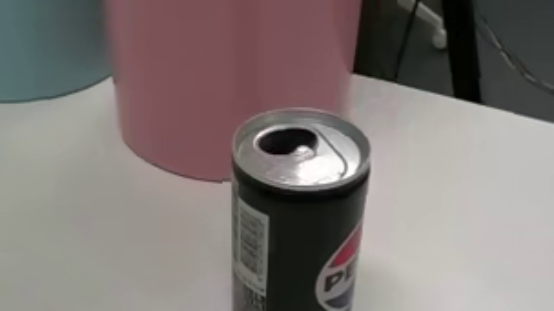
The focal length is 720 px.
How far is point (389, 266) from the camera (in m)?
0.362
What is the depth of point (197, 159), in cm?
41.2
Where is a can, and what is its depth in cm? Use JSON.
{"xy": [297, 195], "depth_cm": 25.0}
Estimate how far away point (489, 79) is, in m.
2.268
